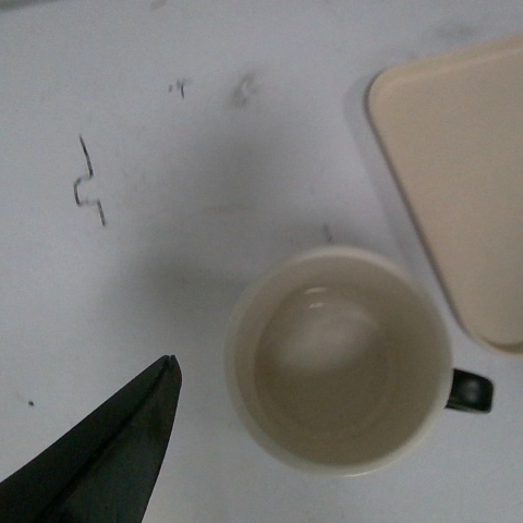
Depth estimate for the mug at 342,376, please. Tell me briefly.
Close to 25.8 centimeters.

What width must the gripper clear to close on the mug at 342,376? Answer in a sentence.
I'd say 9.4 centimeters.

